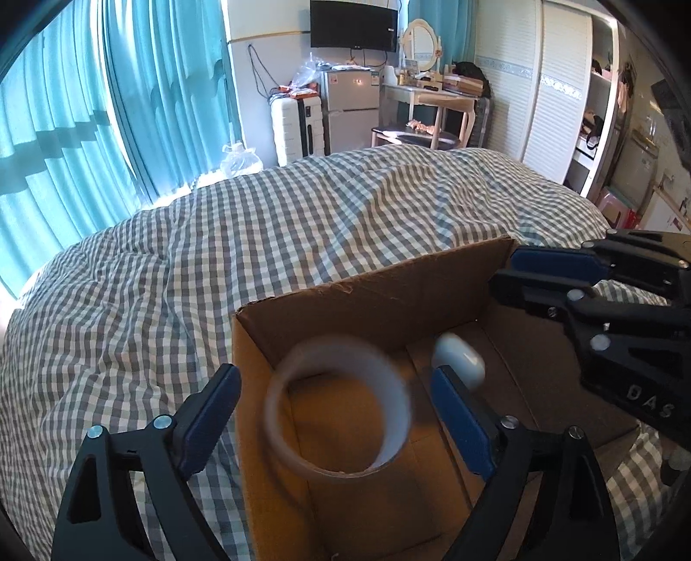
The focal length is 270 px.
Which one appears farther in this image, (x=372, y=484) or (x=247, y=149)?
(x=247, y=149)

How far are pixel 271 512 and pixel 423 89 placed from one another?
2.223 metres

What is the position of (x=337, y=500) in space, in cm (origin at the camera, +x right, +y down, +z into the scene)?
(0.2, 15.5, 15.8)

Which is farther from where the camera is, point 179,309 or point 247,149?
point 247,149

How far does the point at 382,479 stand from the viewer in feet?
0.549

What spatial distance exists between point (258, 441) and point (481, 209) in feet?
1.443

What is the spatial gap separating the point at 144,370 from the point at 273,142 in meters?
2.058

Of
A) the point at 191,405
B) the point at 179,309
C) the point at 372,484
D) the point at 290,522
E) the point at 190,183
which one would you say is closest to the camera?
the point at 191,405

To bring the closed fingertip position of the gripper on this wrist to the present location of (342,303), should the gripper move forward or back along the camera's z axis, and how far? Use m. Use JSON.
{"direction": "forward", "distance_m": 0.037}

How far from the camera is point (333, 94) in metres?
1.361

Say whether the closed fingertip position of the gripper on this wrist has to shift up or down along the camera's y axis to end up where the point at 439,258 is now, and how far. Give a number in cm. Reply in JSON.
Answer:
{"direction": "up", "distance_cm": 6.0}

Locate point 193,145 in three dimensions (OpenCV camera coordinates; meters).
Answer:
(-1.101, -1.167, 1.600)

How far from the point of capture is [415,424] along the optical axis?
0.634ft

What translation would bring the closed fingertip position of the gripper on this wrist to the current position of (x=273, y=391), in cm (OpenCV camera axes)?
(-4.3, 3.1, 4.1)

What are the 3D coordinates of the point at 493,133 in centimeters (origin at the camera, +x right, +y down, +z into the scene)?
(156.2, -160.3, 191.3)

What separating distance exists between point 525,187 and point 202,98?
207.9 centimetres

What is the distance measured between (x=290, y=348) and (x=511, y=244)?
0.187 m

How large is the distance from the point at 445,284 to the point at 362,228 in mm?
161

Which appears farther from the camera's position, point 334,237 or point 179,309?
point 334,237

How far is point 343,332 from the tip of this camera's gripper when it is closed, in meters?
0.059

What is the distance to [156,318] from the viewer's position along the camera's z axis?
25.1cm

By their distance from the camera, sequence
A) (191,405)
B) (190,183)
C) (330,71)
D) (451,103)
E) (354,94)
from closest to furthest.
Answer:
(191,405), (451,103), (330,71), (354,94), (190,183)

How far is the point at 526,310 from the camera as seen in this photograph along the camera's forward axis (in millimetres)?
94

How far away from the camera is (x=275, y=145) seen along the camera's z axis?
1810mm

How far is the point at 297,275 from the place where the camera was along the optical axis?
288mm

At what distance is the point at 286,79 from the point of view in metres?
1.434

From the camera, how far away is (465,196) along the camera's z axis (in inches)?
15.44
